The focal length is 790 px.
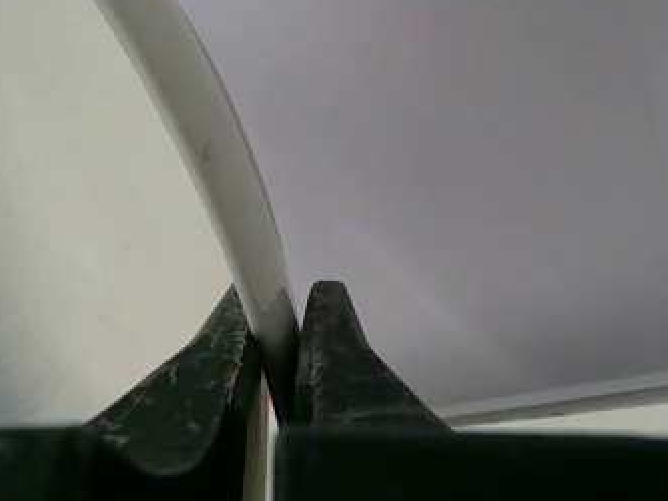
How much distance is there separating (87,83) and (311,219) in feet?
1.072

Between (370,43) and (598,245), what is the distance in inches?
6.59

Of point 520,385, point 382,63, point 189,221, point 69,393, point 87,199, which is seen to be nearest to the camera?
point 189,221

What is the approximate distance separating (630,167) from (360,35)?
0.145 m

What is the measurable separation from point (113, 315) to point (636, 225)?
0.980 ft

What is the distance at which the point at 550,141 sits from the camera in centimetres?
38.4

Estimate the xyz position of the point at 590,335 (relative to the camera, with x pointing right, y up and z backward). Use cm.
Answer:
(15.9, -5.2, -49.3)

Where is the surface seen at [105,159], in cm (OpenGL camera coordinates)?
(-5.3, 2.1, -18.0)

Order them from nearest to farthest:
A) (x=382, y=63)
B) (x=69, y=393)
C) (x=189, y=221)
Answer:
1. (x=189, y=221)
2. (x=69, y=393)
3. (x=382, y=63)

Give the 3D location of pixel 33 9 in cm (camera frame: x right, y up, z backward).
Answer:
(-6.8, 5.5, -17.4)

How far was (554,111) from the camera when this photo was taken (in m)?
0.369

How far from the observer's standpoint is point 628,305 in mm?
458

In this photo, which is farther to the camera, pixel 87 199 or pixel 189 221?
pixel 87 199

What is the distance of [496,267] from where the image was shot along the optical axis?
472 mm

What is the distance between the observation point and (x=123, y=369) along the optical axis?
0.205m

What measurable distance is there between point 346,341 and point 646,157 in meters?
0.306

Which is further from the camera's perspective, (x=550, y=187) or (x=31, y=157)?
(x=550, y=187)

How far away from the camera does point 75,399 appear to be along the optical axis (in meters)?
0.220

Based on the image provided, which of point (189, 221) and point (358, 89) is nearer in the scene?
point (189, 221)

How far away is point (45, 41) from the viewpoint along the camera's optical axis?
176 millimetres

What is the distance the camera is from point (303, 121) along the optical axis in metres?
0.432

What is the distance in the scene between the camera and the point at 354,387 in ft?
0.306

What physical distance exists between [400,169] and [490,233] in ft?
0.213
